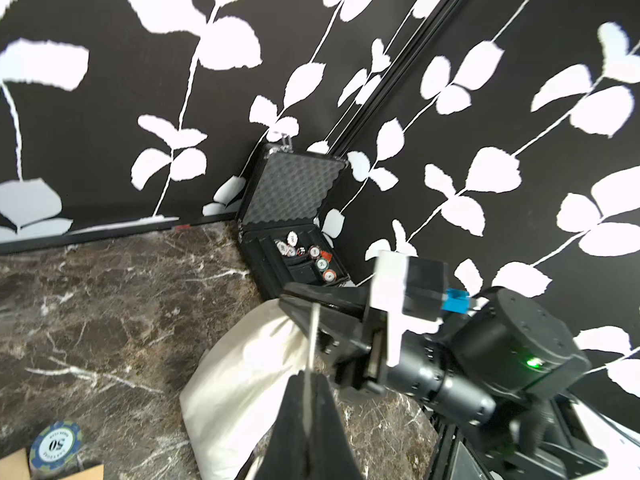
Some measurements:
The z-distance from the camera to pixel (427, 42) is sixty-five centimetres.
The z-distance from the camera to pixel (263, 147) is fifty-six centimetres.
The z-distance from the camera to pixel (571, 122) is fifty-four centimetres.
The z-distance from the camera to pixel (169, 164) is forty-nine centimetres.
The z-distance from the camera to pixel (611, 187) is fifty-two centimetres.
